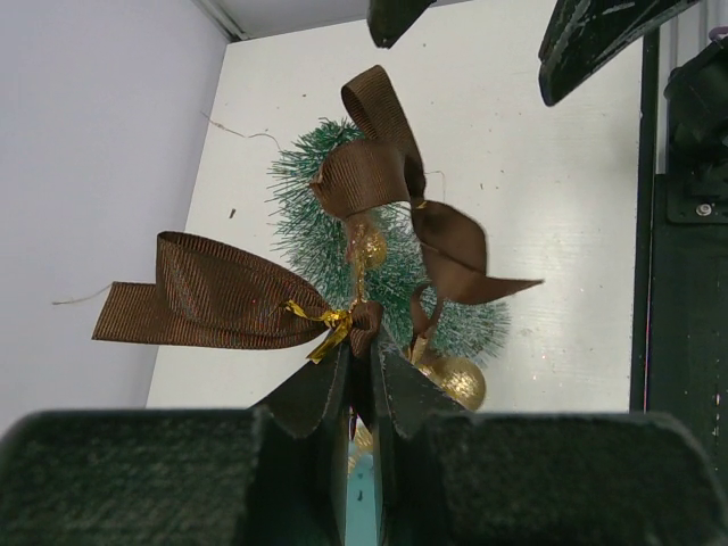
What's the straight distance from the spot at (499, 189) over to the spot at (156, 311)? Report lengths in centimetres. 54.5 cm.
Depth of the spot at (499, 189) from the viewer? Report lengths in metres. 0.600 m.
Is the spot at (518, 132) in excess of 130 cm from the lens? No.
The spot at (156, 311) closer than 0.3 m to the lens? Yes.
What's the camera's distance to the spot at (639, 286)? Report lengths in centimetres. 51.3 cm.
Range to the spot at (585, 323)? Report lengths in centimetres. 52.6 cm.
